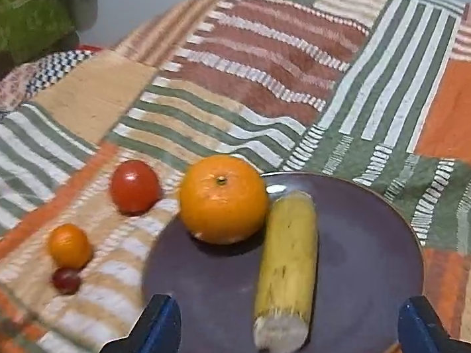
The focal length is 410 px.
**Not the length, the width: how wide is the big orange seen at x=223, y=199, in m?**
around 0.066 m

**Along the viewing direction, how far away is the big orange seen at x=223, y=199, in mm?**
around 279 mm

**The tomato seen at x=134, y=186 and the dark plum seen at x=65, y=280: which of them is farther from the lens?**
the tomato

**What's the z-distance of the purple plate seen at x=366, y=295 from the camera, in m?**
around 0.258 m

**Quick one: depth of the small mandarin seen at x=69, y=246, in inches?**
around 11.2 in

